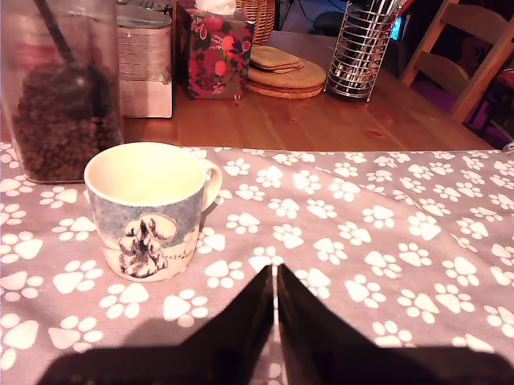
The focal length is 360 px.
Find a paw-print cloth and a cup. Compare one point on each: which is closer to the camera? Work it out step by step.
Paw-print cloth: pixel (398, 238), depth ≈ 34.8 cm
Cup: pixel (150, 190), depth ≈ 29.1 cm
Compare the depths: 29.1 < 34.8
Closer to the camera: cup
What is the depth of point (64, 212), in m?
0.332
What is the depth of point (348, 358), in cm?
5.4
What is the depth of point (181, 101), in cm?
57.0
